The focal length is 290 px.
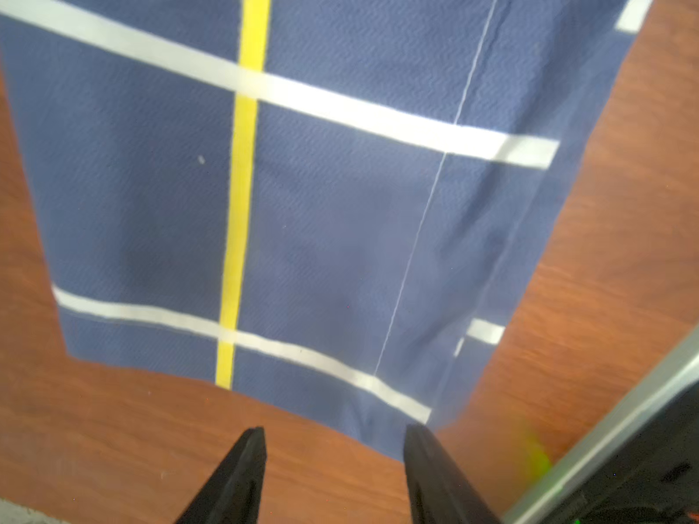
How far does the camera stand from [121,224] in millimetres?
136

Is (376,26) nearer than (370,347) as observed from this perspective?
Yes

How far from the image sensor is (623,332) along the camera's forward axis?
132 millimetres

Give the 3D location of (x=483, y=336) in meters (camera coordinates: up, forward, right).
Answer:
(-0.033, 0.139, 0.062)

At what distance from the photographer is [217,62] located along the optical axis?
0.348 ft

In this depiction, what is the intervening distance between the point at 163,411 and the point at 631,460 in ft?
0.873

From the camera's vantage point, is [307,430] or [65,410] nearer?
[307,430]

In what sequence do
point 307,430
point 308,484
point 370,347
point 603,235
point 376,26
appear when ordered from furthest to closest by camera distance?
point 308,484 > point 307,430 > point 370,347 > point 603,235 > point 376,26

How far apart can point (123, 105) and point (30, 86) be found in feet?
0.125

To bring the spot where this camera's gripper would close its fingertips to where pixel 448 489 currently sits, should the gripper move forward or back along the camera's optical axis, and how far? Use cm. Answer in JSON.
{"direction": "back", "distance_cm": 3.1}

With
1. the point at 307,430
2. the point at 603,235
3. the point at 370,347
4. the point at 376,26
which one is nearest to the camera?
the point at 376,26

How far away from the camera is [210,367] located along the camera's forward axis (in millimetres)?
167

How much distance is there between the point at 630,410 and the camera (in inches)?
5.72

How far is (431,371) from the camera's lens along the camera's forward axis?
15.1 centimetres

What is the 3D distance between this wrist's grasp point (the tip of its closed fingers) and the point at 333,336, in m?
0.057

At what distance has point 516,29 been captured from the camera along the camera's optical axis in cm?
9.5

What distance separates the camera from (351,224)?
0.124 meters

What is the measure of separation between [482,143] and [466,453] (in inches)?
6.29

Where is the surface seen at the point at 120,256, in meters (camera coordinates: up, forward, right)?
(0.002, 0.143, -0.114)

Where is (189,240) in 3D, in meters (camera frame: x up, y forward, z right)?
(0.010, 0.137, -0.076)

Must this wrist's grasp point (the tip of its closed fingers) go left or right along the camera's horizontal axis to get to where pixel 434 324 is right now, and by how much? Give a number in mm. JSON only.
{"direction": "right", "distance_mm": 43}

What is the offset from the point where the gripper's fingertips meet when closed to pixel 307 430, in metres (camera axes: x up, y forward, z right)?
(-0.047, 0.086, -0.023)

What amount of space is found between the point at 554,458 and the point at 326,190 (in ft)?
0.606

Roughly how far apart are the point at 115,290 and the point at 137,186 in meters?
0.057

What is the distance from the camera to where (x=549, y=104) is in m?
0.102

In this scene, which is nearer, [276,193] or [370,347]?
[276,193]

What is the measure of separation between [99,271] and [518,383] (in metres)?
0.219
